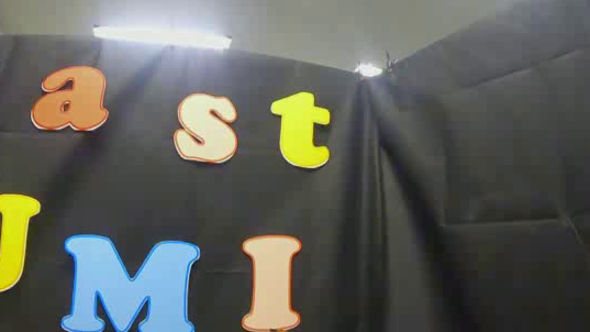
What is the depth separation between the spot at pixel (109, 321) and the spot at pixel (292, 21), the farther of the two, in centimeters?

199.9 cm

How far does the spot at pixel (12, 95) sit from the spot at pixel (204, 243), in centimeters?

75.9 cm

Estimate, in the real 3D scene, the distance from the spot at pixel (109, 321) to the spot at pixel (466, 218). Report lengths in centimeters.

95.2 cm

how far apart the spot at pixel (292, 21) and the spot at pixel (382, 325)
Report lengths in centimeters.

259.7 cm

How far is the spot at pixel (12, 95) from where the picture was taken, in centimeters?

76.2 cm

